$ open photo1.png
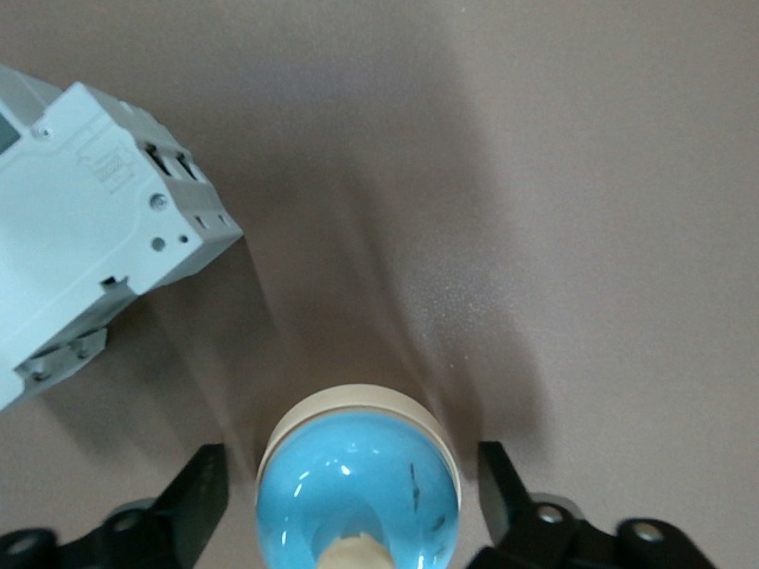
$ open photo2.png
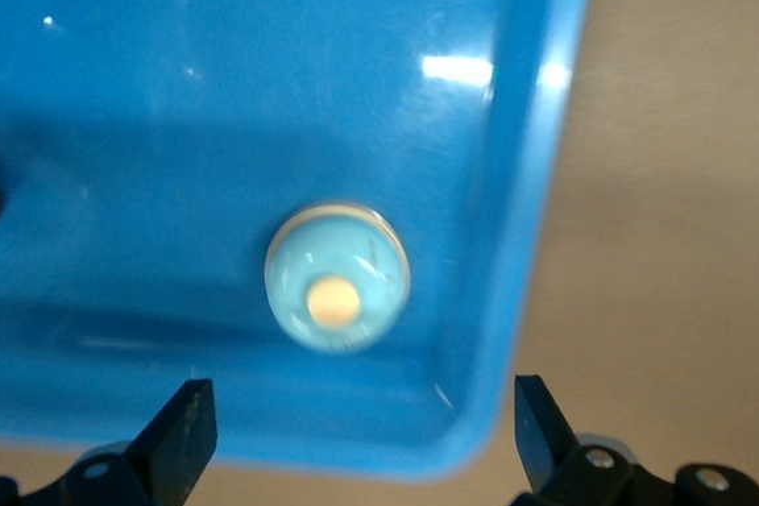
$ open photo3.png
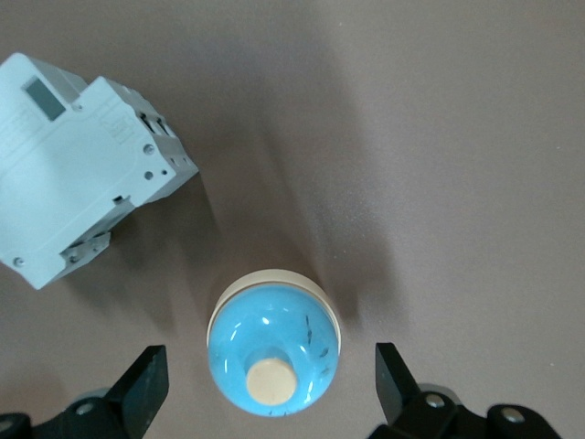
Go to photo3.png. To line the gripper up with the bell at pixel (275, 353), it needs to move 0.3 cm to the right.
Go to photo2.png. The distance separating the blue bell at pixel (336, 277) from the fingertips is 5.2 cm.
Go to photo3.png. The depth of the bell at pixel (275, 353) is 14.0 cm.
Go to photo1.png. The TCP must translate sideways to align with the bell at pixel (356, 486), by 0.4 cm to the right.
